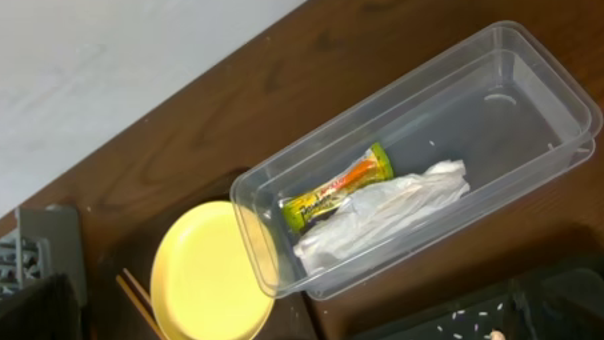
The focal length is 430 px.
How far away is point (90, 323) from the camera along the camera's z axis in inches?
24.04

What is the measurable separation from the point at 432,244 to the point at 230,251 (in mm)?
245

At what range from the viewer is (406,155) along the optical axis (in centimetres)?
48.7

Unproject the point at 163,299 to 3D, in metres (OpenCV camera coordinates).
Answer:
(-0.179, 0.167, 0.557)

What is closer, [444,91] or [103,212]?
[444,91]

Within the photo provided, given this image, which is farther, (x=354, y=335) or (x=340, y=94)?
(x=340, y=94)

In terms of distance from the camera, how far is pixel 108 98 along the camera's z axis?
2.075 feet

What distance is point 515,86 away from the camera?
452 mm

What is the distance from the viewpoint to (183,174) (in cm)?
62.0

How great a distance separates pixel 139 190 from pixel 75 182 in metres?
0.155

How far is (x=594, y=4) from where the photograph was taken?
45.6 cm

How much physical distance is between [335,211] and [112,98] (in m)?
0.387

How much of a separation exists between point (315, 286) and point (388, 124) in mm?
193

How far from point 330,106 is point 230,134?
15.0 cm

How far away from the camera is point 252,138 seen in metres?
0.588

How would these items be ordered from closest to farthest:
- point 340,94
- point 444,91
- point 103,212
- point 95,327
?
point 444,91, point 340,94, point 95,327, point 103,212

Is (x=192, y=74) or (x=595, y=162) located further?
(x=192, y=74)

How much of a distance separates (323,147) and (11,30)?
0.394 m

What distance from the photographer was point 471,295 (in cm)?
42.0

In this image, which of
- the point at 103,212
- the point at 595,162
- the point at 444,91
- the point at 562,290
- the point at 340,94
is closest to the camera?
the point at 562,290

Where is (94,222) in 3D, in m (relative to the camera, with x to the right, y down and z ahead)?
(-0.328, 0.082, 0.670)

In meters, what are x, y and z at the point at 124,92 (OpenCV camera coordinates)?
(-0.267, -0.117, 0.636)

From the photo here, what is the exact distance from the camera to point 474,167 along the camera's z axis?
1.488ft
